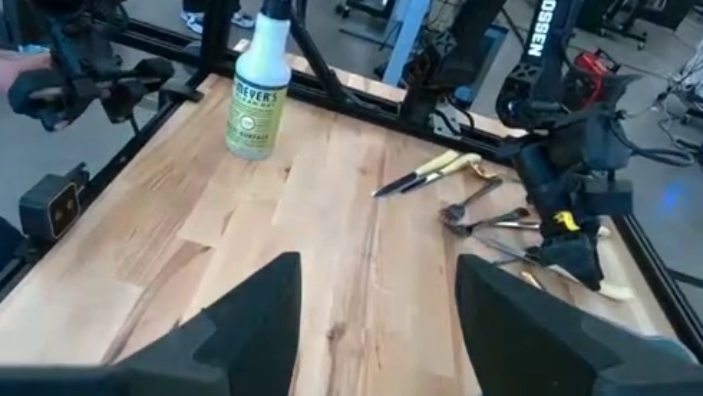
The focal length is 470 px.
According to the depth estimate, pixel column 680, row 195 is 2.85 m from the camera.
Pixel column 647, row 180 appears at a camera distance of 2.90 m.
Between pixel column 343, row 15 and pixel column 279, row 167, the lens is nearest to pixel column 279, row 167.
